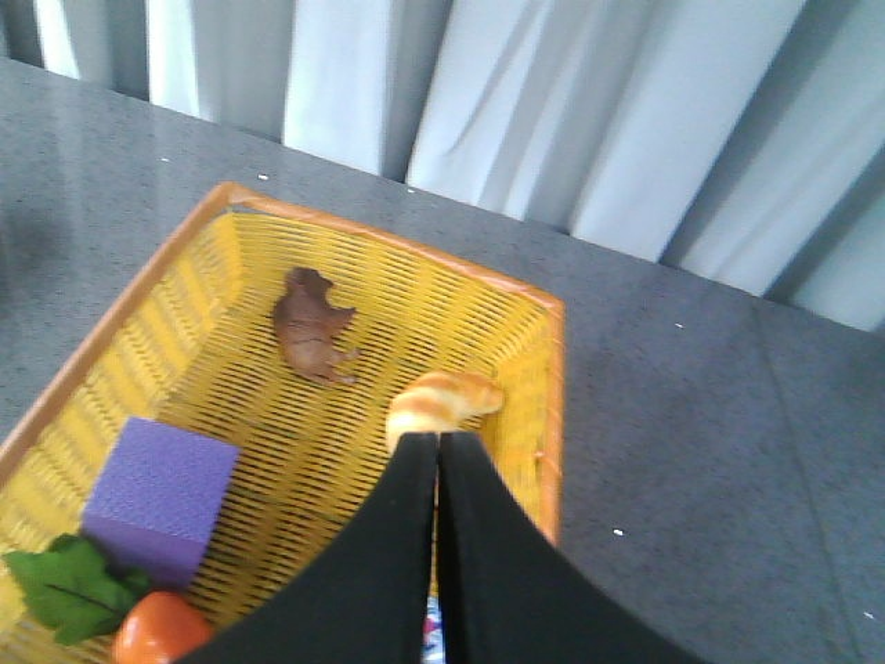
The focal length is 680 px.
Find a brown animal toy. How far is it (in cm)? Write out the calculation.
Location: (309, 321)
Edge pixels: (309, 269), (320, 382)
Apparent span = √((320 − 309)² + (382 − 269)²) = 114 px
Physical span ≈ 8.8 cm
Distance = focal length × physical span / apparent span = 680 × 8.8 / 114 = 52.5 cm
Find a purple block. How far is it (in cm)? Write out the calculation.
Location: (158, 494)
Edge pixels: (99, 481), (213, 522)
Apparent span = √((213 − 99)² + (522 − 481)²) = 121 px
Physical span ≈ 5.9 cm
Distance = focal length × physical span / apparent span = 680 × 5.9 / 121 = 33.2 cm
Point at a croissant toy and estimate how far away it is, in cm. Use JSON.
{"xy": [434, 401], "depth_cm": 46.6}
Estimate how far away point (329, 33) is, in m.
0.622
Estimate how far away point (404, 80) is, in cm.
65.3
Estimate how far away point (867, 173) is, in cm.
64.3
